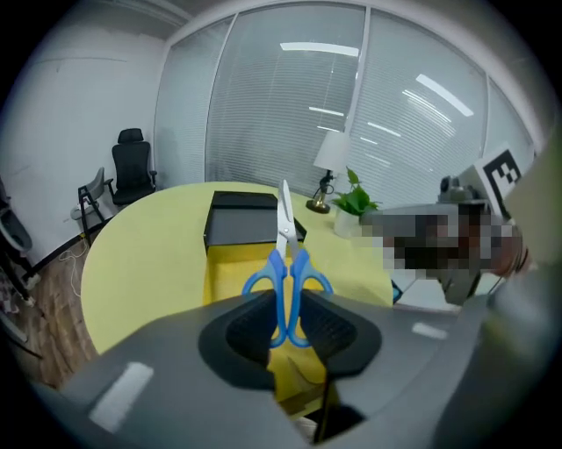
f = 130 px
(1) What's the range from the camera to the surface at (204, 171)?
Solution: About 105.8 centimeters
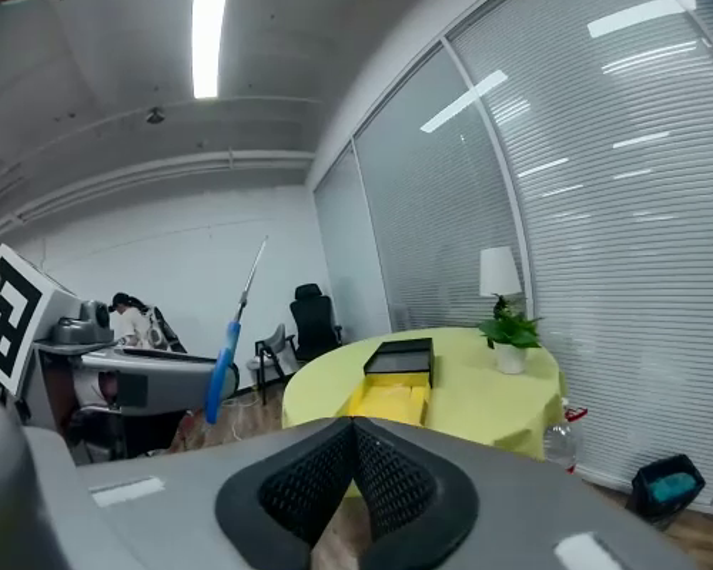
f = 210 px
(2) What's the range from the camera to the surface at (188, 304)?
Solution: About 212.3 centimeters
